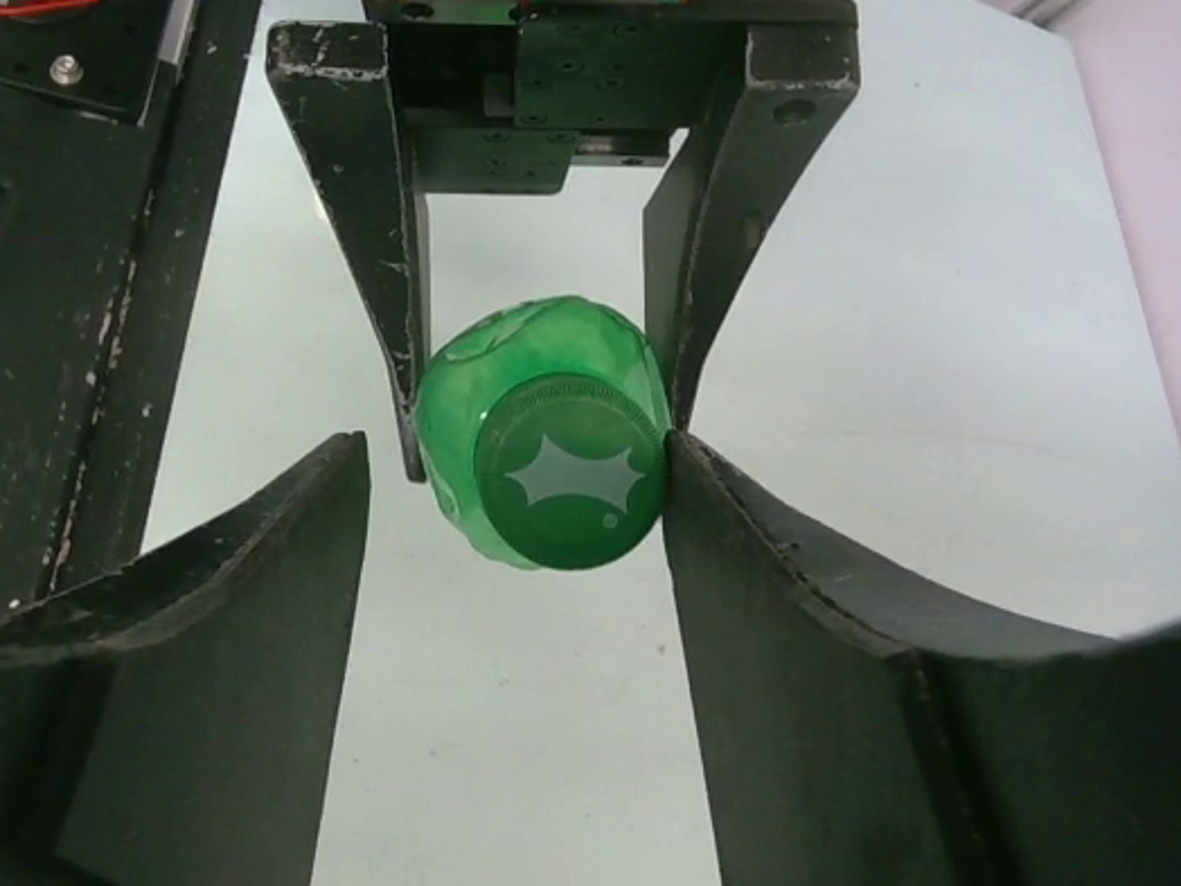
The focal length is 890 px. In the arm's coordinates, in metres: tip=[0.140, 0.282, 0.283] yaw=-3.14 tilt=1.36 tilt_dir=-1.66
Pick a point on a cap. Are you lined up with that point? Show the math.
Cap: at (566, 467)
Spot straight below the gripper: (512, 449)
Error right in the picture ≈ 0.004 m
Error up in the picture ≈ -0.007 m
Picture right, in the arm's axes = (cos(yaw), sin(yaw)) = (cos(-3.14), sin(-3.14)) = (-1.000, -0.002)
Picture up, in the arm's axes = (-sin(yaw), cos(yaw)) = (0.002, -1.000)
Move = error right × picture right + error up × picture up = 0.004 × (-1.000, -0.002) + (-0.007) × (0.002, -1.000) = (-0.004, 0.007) m
Goal = tip + move = (0.140, 0.282) + (-0.004, 0.007) = (0.136, 0.289) m
Length of the move = √((-0.004)² + 0.007²) = 0.008 m
Lined up (within 0.02 m)? 0.008 < 0.02, so yes
